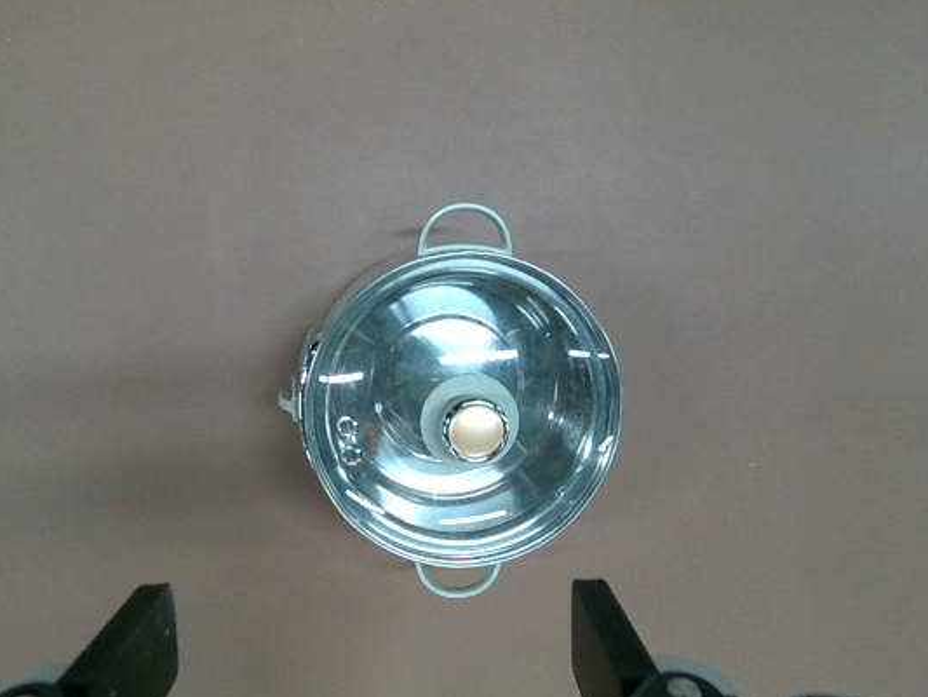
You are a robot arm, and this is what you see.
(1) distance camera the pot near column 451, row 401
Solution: Depth: 0.464 metres.
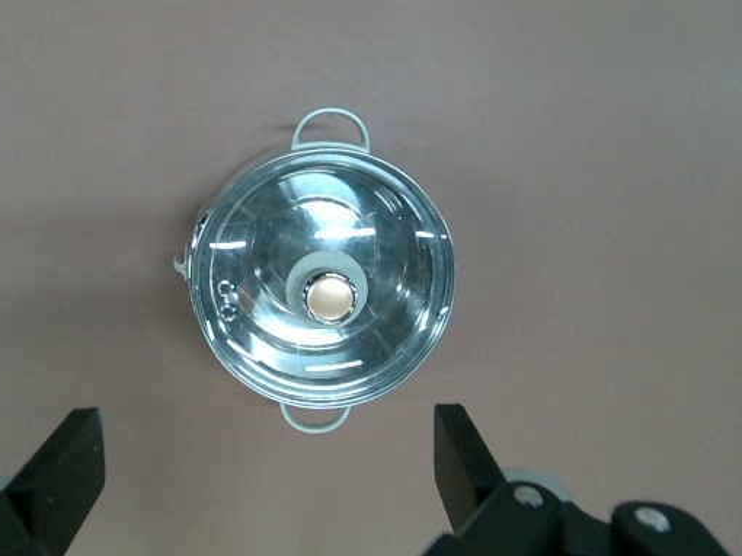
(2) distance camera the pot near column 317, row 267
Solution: Depth: 0.471 metres.
